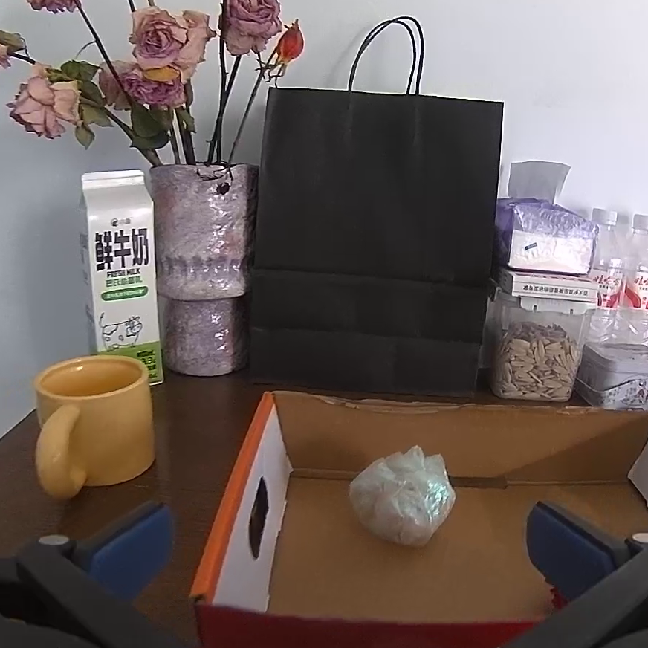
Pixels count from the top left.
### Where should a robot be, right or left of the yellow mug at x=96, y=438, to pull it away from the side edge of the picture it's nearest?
Right.

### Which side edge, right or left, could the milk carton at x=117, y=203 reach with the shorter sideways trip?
Left.

